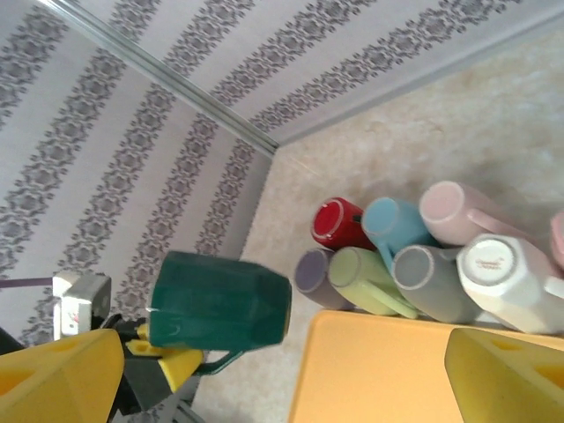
If the screen darkens row by row starting at the top, which of the white mug @ (509, 278) or the pink mug @ (456, 213) goes dark first? the pink mug
A person facing the same way as the camera: which side of the pink mug @ (456, 213) is the dark green mug @ (212, 303) on for them, right or left? left
Counting the dark green mug @ (212, 303) and the pink mug @ (456, 213), how many lie further left in the image than the pink mug @ (456, 213): one or none? one
